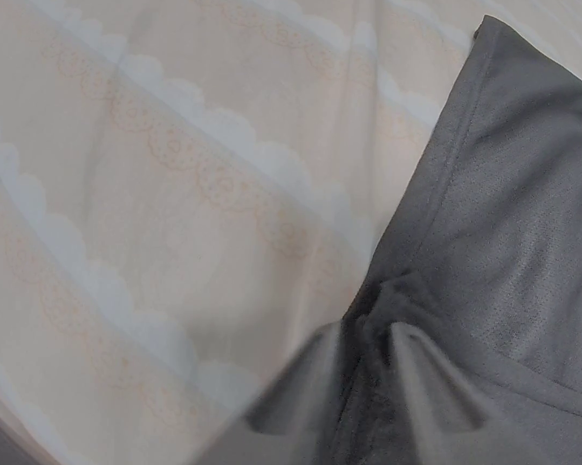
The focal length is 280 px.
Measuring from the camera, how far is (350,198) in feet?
0.356

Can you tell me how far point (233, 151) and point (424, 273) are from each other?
0.090 m

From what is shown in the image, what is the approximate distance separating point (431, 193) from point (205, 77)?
0.115 m

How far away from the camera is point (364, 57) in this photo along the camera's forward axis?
12.0 centimetres

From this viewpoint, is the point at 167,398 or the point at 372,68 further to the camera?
the point at 372,68

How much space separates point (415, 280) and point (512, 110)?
0.383ft

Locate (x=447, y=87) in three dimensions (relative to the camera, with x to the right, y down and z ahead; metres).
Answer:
(0.084, -0.079, 0.123)

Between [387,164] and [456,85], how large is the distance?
0.072 metres

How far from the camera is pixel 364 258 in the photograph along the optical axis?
0.343 feet

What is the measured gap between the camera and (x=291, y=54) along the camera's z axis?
0.121 meters

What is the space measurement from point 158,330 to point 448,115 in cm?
15.8

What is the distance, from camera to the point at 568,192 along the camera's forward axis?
10.6 cm

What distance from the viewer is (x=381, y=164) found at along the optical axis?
11.3 cm

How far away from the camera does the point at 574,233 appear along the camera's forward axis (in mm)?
101

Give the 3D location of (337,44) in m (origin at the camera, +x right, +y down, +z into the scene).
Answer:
(0.020, -0.097, 0.123)

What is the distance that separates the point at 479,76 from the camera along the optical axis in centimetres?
12.1

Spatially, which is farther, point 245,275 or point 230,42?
point 230,42

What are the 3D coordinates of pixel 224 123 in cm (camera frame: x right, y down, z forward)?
(-3.0, -4.5, 11.3)

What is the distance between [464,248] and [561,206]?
2.92 inches

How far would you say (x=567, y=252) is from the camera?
0.099 m
